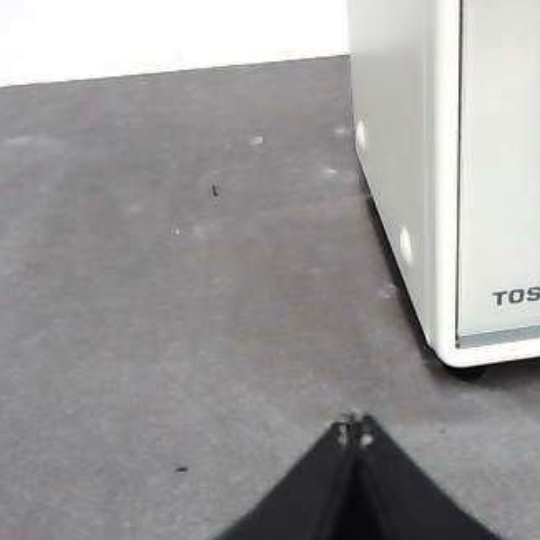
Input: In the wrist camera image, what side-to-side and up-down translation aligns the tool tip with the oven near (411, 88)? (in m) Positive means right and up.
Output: (0.018, 0.045)
